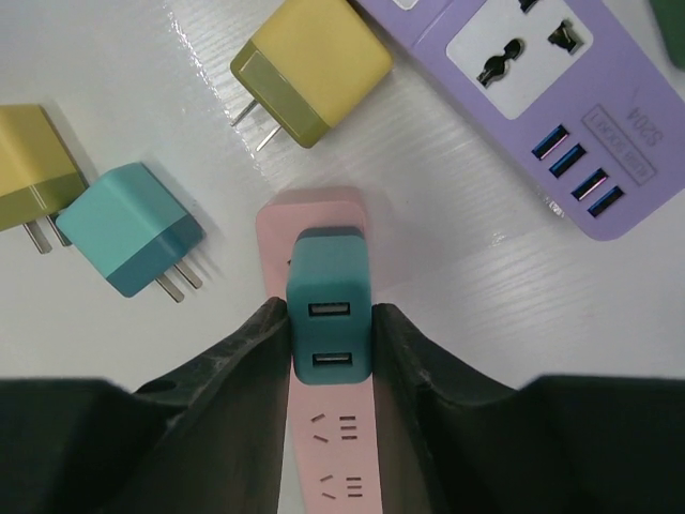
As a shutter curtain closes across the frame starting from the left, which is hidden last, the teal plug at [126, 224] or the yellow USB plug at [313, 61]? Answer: The yellow USB plug
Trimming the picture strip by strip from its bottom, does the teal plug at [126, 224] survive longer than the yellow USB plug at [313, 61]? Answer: No
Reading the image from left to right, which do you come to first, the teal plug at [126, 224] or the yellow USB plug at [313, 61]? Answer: The teal plug
